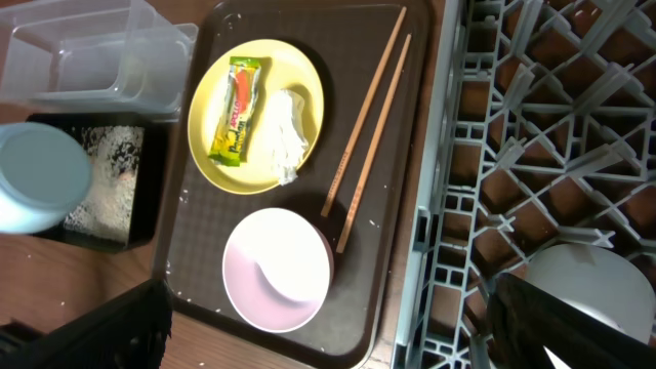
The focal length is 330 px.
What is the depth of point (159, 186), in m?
0.45
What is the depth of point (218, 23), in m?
0.44
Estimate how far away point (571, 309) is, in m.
0.07
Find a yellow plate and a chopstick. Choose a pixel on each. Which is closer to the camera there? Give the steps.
Yellow plate: at (288, 68), depth ≈ 39.0 cm
Chopstick: at (404, 51), depth ≈ 34.4 cm
Compare the depths: 34.4 < 39.0
Answer: chopstick
